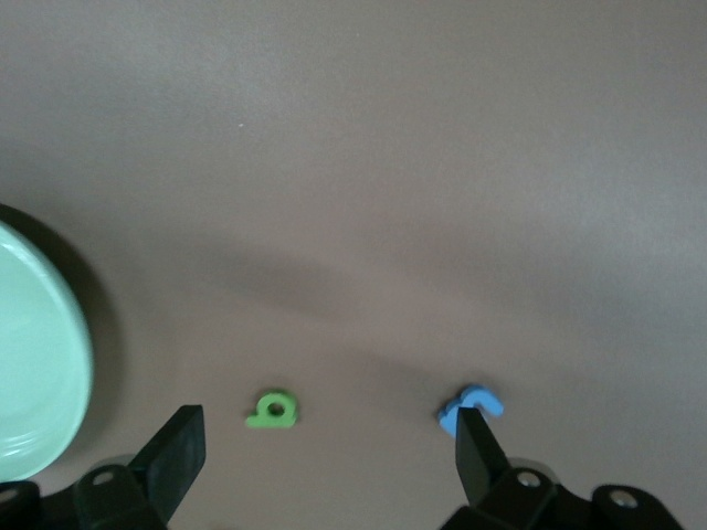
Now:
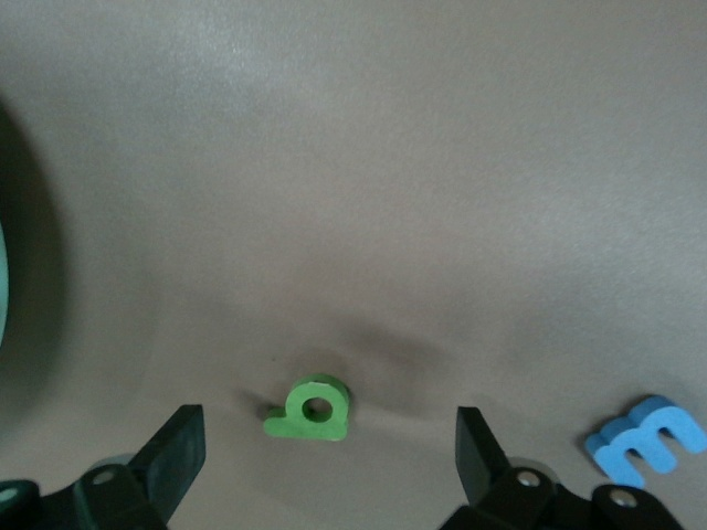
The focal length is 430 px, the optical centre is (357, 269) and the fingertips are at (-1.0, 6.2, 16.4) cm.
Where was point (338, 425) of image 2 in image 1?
[289, 417]
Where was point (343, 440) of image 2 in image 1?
[292, 426]
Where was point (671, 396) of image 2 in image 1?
[481, 383]
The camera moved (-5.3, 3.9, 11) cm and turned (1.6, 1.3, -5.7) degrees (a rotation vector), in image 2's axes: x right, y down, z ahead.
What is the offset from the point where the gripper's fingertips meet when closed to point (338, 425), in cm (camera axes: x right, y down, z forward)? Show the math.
Same point in image 1: (289, 417)
Lens distortion: small
Corrected for the turn = (289, 417) rotated by (-1.6, -1.3, 5.7) degrees = (263, 423)
Disparity in x = 263 − 338 = -75 px
Pixels from centre = 263 − 357 = -94 px
Depth = (focal length × move right − pixels from centre × move ahead) ÷ disparity = (430 × (-5.3) − (-94) × 11) ÷ (-75) = (-2279 − (-1034)) ÷ (-75) = -1245 ÷ (-75) = 16.6 cm
Right of the camera = (x − centre x) × depth ÷ focal length = (338 − 357) × 16.6 ÷ 430 = -0.7 cm
Down from the camera = (y − centre y) × depth ÷ focal length = (425 − 269) × 16.6 ÷ 430 = 6.0 cm
From the fingertips = (right, down, depth) − fingertips = (-0.7, 6.0, 16.6) − (-1.0, 6.2, 16.4) = (0.3, -0.2, 0.2) cm
If I closed now, would that point be between the fingertips? yes
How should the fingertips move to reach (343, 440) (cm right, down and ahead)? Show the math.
Same point in image 1: (292, 426)
Lens distortion: small
Corrected for the turn = (292, 426) rotated by (-1.6, -1.3, 5.7) degrees = (265, 433)
Disparity in x = 265 − 343 = -78 px
Pixels from centre = 265 − 357 = -92 px
Depth = (focal length × move right − pixels from centre × move ahead) ÷ disparity = (430 × (-5.3) − (-92) × 11) ÷ (-78) = (-2279 − (-1012)) ÷ (-78) = -1267 ÷ (-78) = 16.2 cm
Right of the camera = (x − centre x) × depth ÷ focal length = (343 − 357) × 16.2 ÷ 430 = -0.5 cm
Down from the camera = (y − centre y) × depth ÷ focal length = (440 − 269) × 16.2 ÷ 430 = 6.4 cm
From the fingertips = (right, down, depth) − fingertips = (-0.5, 6.4, 16.2) − (-1.0, 6.2, 16.4) = (0.5, 0.2, -0.2) cm
If I closed now, would that point be between the fingertips? yes
